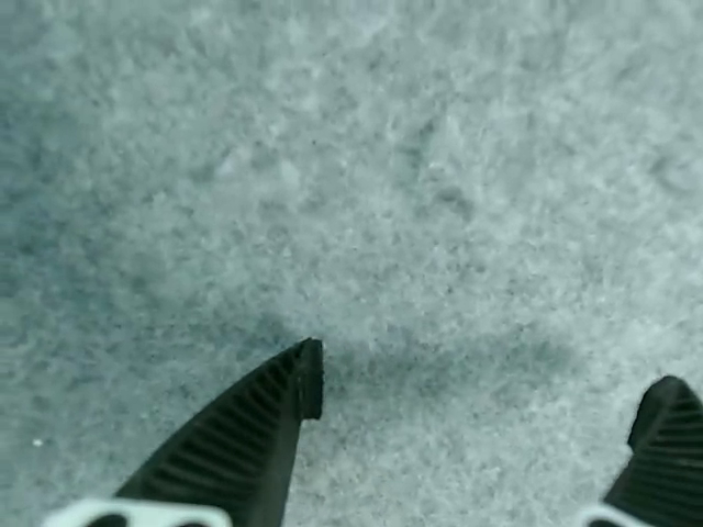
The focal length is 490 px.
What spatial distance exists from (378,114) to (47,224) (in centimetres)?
7.8

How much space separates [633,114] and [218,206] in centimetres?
9.7

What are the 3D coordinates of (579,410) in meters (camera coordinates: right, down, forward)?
(0.057, 0.039, 0.132)

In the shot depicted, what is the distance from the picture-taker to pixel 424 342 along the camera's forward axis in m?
0.12

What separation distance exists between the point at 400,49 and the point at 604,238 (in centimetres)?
6.6

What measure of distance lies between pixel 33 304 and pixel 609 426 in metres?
0.15

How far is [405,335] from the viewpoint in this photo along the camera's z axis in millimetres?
124

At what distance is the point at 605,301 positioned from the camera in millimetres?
125

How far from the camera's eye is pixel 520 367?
12.8 cm

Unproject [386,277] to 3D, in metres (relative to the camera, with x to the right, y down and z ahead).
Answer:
(0.005, 0.003, 0.120)

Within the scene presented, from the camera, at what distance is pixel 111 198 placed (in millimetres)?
112

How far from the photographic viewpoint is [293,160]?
0.368 feet

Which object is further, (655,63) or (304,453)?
(304,453)

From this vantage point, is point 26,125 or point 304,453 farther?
point 304,453

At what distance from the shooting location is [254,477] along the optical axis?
0.08 metres

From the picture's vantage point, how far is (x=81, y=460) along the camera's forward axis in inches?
5.02

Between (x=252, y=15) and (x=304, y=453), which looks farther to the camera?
(x=304, y=453)

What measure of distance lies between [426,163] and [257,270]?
4.7cm

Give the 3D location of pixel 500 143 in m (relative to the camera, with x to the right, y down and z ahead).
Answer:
(0.031, -0.028, 0.113)

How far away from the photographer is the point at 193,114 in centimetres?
10.8

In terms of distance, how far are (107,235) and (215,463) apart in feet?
0.20
